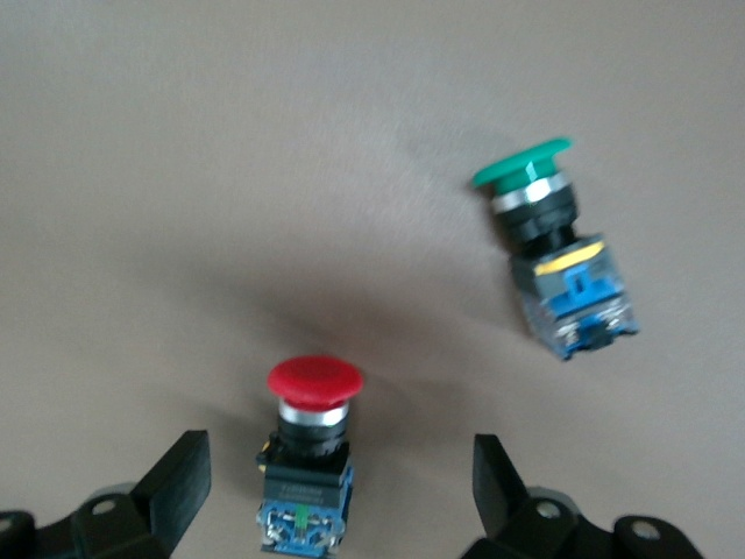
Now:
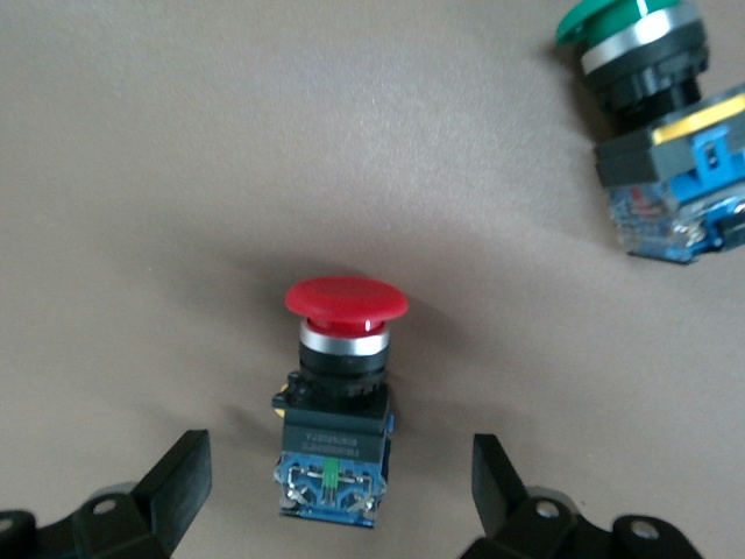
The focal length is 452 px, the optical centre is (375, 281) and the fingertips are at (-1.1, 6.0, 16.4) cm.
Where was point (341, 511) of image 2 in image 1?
[310, 547]
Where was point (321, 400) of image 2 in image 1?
[294, 458]
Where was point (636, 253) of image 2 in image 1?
[542, 340]
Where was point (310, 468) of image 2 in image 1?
[285, 512]
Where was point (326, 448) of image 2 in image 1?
[298, 497]
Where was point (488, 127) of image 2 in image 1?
[427, 236]
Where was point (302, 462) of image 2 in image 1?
[278, 508]
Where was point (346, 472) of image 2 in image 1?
[313, 515]
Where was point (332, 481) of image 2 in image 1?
[302, 523]
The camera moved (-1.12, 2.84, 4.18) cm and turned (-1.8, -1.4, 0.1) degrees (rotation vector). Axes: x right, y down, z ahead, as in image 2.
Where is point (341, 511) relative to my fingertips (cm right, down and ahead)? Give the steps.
In image 1: (310, 547)
Lens distortion: small, but there's too little parallax to triangulate reliably
Depth by eye ≈ 14.8 cm
Right of the camera = (x - centre x) * depth / focal length = (341 - 375) * 14.8 / 452 = -1.1 cm
Down from the camera = (y - centre y) * depth / focal length = (511 - 281) * 14.8 / 452 = 7.5 cm
Offset = (right, down, depth) - fingertips = (-1.1, 7.5, 14.8) - (-1.1, 6.0, 16.4) = (0.0, 1.5, -1.6) cm
Between the fingers? maybe
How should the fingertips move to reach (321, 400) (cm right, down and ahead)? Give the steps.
In image 1: (294, 458)
Lens distortion: small
With the camera's turn undone = (294, 458) rotated by (1.8, 1.4, -0.1) degrees = (307, 441)
Shift in y = 441 - 400 = 41 px
Pixels from centre = 441 - 281 = 160 px
Depth = (focal length * move down - pixels from centre * move ahead) / shift = (452 * 2.84 - 160 * 4.18) / 41 = (1283.68 - 668.8) / 41 = 614.88 / 41 = 15.0 cm
Right of the camera = (x - centre x) * depth / focal length = (321 - 375) * 15.0 / 452 = -1.8 cm
Down from the camera = (y - centre y) * depth / focal length = (400 - 281) * 15.0 / 452 = 3.9 cm
Offset = (right, down, depth) - fingertips = (-1.8, 3.9, 15.0) - (-1.1, 6.0, 16.4) = (-0.7, -2.1, -1.4) cm
Between the fingers? no
